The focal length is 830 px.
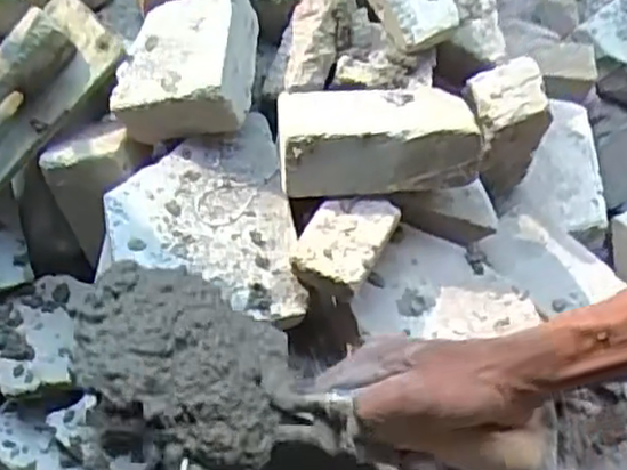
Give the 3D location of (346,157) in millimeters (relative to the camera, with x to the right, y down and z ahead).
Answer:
(31, -76, 828)

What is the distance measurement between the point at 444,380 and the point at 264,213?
42.0cm

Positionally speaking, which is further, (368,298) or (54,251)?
(54,251)

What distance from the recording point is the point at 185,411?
502mm

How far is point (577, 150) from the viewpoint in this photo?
1.154m

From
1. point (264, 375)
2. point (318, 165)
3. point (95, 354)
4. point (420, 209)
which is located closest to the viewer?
point (95, 354)

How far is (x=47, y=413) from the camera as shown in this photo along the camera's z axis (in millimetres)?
986

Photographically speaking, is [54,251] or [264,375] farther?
[54,251]

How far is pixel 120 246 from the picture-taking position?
841mm

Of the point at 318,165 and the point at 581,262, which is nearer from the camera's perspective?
the point at 318,165

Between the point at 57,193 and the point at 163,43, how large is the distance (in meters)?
0.213

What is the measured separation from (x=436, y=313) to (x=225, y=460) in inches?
16.24

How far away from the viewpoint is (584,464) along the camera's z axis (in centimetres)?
111.6

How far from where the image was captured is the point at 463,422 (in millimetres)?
490

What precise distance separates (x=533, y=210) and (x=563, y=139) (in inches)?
4.44

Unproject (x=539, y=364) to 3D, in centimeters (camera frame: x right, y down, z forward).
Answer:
(12.3, 7.1, 48.8)

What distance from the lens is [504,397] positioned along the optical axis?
1.596 ft

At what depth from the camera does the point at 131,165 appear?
92.3 centimetres

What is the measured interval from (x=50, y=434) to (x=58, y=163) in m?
0.330

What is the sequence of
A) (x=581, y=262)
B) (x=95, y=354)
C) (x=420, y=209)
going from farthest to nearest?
(x=581, y=262) → (x=420, y=209) → (x=95, y=354)

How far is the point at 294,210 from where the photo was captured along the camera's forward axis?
865 millimetres

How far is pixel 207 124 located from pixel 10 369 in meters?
0.377

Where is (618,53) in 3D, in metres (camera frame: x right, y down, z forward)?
(0.455, -0.277, 1.321)
